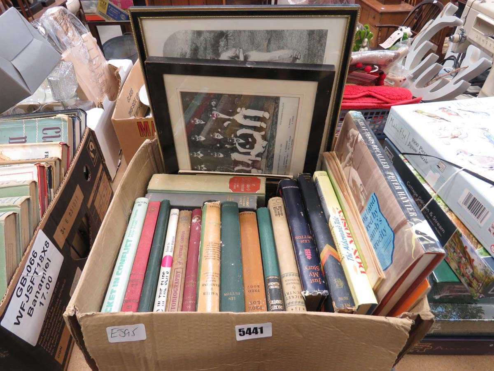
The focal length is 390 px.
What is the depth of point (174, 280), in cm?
75.3
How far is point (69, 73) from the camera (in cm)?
123.7
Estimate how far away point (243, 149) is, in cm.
89.1
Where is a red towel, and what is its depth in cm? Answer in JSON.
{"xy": [376, 97], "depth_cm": 105.2}
